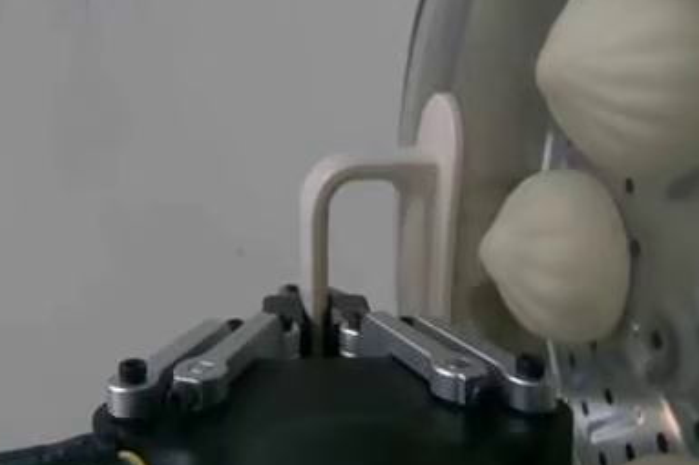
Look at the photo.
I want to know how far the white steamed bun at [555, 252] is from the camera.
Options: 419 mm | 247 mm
247 mm
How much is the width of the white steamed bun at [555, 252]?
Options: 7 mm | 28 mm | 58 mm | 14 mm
58 mm
